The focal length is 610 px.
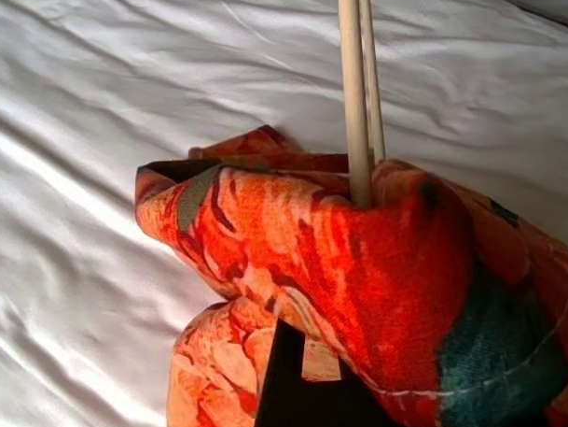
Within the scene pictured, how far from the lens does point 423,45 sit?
0.574m

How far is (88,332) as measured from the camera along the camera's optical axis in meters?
0.425

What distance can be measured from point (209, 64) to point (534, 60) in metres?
0.303

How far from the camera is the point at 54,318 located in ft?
1.423

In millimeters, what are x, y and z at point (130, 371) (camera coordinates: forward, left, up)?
(406, 102, -105)

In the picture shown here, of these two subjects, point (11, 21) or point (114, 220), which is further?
point (11, 21)

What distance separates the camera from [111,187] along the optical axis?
1.638 ft

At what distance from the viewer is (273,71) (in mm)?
568

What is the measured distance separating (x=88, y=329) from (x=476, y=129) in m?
0.346

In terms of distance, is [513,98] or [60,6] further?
[60,6]

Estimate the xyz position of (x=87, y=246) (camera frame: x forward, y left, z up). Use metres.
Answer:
(0.469, 0.150, -0.025)

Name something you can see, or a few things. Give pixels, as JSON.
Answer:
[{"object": "shirt", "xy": [365, 282]}]

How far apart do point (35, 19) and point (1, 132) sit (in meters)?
0.158

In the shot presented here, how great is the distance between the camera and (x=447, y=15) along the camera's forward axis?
59.9 cm

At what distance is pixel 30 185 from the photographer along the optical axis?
505 mm

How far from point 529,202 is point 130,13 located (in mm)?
434

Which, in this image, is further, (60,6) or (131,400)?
(60,6)

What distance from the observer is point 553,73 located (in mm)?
538
